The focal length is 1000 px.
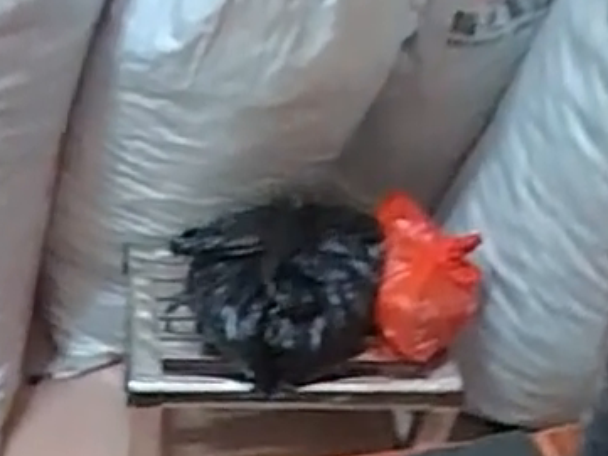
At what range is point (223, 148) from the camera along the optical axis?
924 mm

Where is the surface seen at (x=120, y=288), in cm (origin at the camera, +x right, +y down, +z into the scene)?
(-20.0, 6.6, 108.1)

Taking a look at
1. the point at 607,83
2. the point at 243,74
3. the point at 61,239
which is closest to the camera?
the point at 607,83

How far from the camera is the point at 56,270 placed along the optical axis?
3.602ft

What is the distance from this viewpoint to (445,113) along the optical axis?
107.9 centimetres

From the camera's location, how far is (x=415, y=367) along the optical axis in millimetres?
915

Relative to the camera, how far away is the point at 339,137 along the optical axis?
92.0 centimetres

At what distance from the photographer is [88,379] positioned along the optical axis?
1.122 m

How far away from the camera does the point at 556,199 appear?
865 millimetres

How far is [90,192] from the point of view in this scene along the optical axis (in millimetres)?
1021

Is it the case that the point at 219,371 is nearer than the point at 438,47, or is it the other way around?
the point at 219,371

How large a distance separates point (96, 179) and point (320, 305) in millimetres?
273

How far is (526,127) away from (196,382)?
14.09 inches

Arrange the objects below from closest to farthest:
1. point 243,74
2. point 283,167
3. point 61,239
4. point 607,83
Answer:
point 607,83, point 243,74, point 283,167, point 61,239

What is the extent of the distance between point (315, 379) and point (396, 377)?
0.074 metres

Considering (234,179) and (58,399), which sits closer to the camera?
(234,179)

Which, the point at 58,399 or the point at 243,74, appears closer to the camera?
the point at 243,74

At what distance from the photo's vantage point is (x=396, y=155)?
3.765ft

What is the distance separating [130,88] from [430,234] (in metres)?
0.308

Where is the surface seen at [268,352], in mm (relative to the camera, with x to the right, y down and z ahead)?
(-30, 105, 854)

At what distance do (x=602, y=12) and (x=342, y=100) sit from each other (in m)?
0.212

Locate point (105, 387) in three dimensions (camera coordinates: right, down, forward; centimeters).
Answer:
(-22.7, 18.4, 113.2)

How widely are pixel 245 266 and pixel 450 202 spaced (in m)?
0.251
